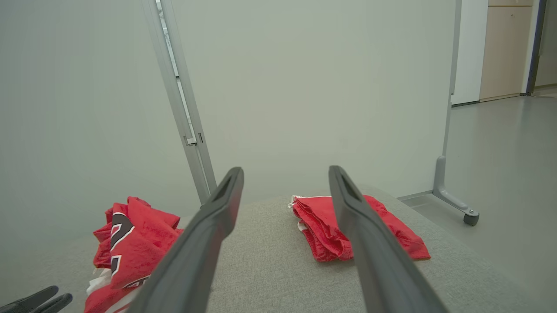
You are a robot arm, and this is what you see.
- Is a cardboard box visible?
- No.
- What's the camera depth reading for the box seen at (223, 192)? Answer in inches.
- Not in the image.
- Where in the image do you see a folded garment, and how far from the camera (in inches)?
- (325, 228), 11.7 inches
